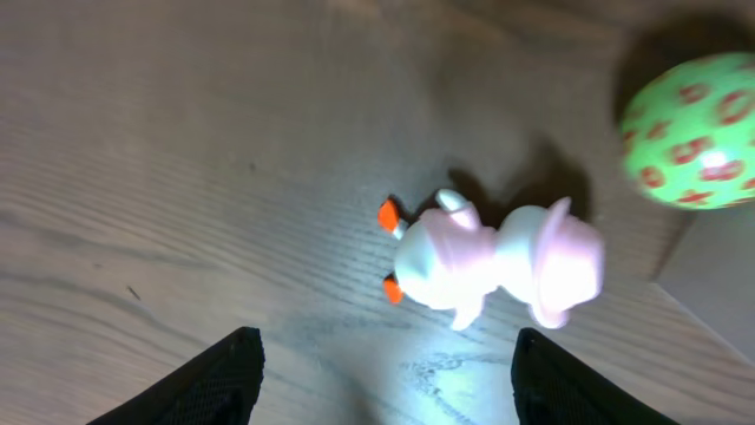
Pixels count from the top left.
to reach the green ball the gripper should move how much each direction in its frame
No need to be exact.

0.12 meters to the right, 0.04 meters up and 0.08 meters forward, relative to the hand.

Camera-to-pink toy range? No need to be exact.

Its depth is about 0.19 meters.

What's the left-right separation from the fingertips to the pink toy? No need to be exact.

Looks like 0.04 meters to the right.

